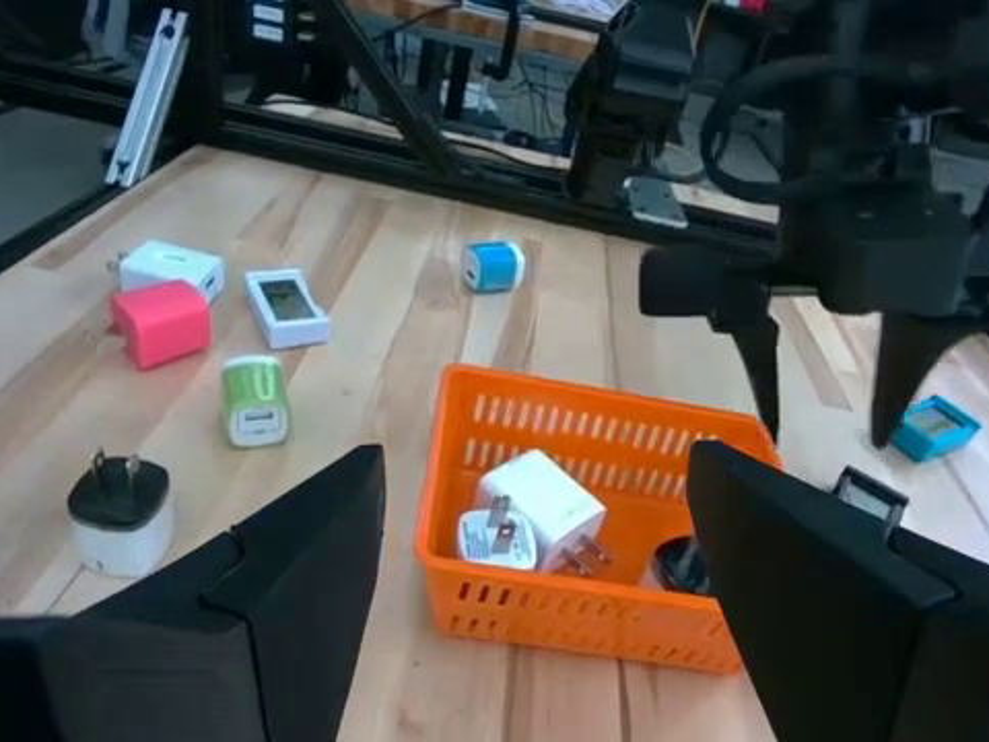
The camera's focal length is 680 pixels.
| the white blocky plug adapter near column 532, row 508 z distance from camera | 28.5 cm |
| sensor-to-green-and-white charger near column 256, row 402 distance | 30.9 cm |
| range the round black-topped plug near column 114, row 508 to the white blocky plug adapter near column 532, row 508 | 16.0 cm |
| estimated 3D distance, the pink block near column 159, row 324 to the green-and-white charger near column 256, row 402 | 7.7 cm |
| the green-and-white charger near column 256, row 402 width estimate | 2.9 cm |
